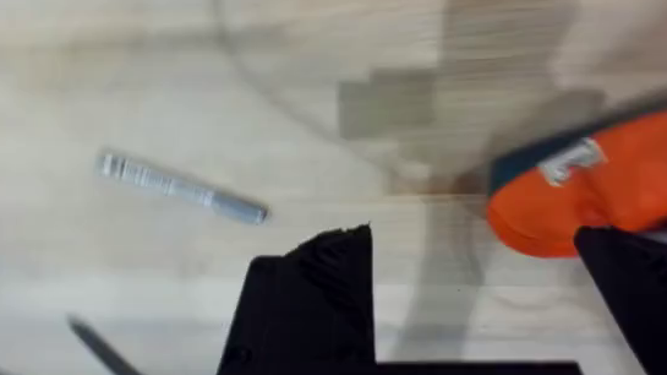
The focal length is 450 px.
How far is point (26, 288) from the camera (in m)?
0.437
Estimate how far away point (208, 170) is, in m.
0.369
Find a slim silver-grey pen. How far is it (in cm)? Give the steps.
Location: (126, 169)
Endpoints: (99, 160), (266, 215)
Apparent size = √((266 − 99)² + (215 − 160)²) = 176 px
Actual size ≈ 14.4 cm
Distance from the camera = focal length × actual size / apparent size = 450 × 14.4 / 176 = 36.8 cm
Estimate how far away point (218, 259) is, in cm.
40.7
